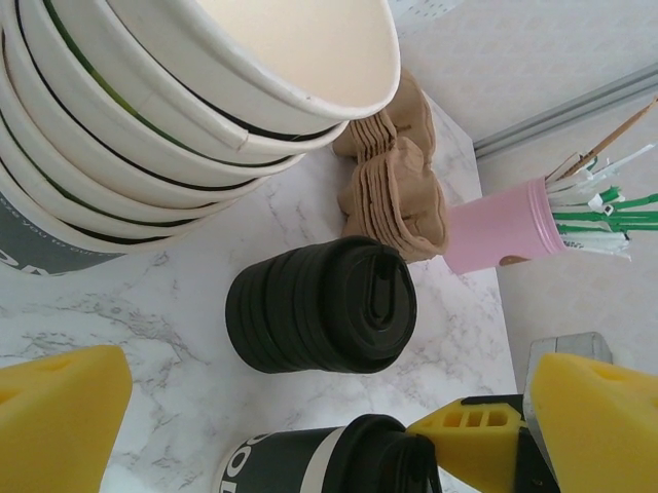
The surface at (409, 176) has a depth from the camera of 420 millimeters.
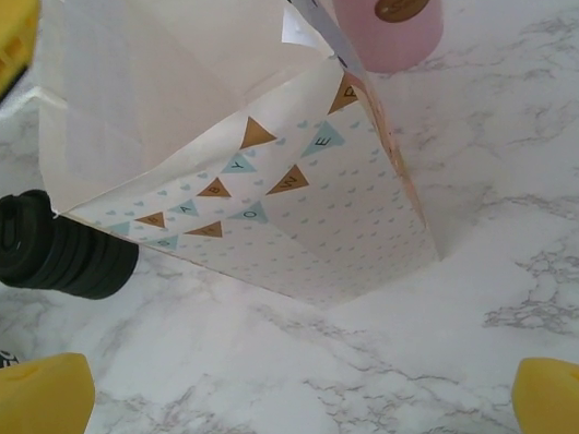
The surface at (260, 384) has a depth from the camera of 373 millimeters.
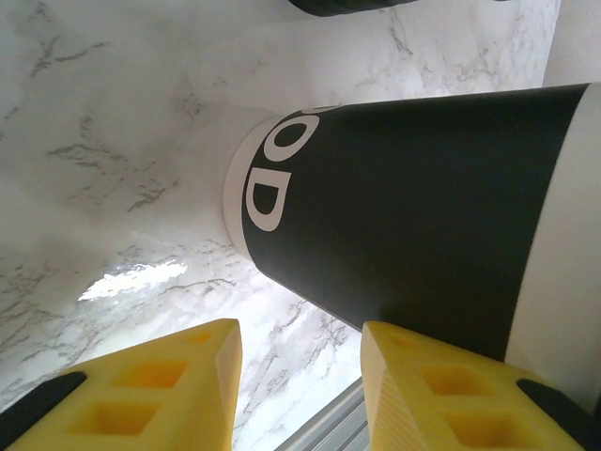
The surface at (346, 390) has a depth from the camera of 241 millimeters.
